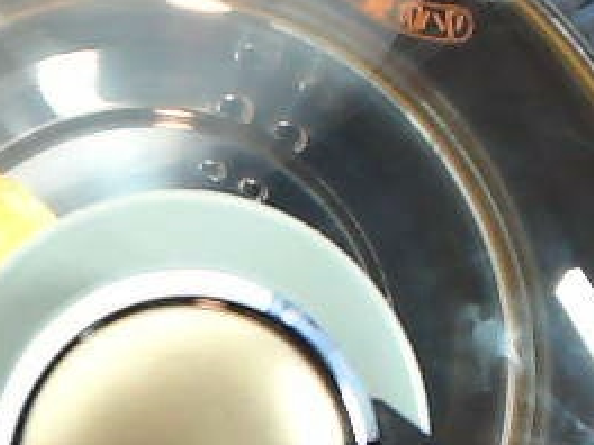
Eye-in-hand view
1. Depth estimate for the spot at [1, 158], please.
roughly 23.1 centimetres
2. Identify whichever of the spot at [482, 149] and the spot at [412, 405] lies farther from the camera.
the spot at [482, 149]
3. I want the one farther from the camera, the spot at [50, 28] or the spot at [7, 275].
the spot at [50, 28]
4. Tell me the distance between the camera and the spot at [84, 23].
roughly 21.5 centimetres
